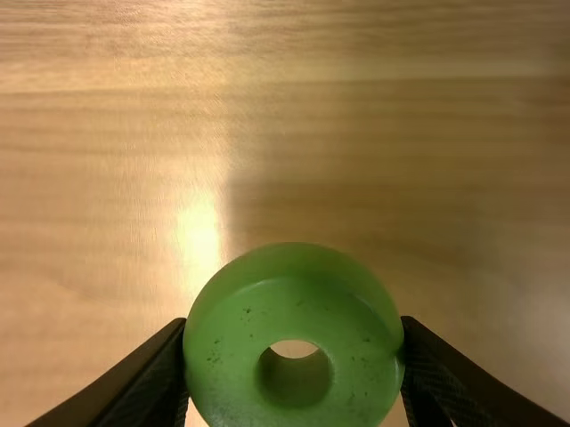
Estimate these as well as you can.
Going by depth from the camera, is the spot at column 45, row 397 the nearer one relative to the spot at column 118, row 172? Answer yes or no. no
How far from the camera would you say the spot at column 247, row 227 is? In cm, please. Roughly is fine. 13 cm
Please tell me the depth of the spot at column 373, row 312 as seen from the camera. In cm, please. Roughly is fine. 8 cm
How far off is the spot at column 417, row 258 from whoever took this picture? In cm, please. Roughly is fine. 13 cm
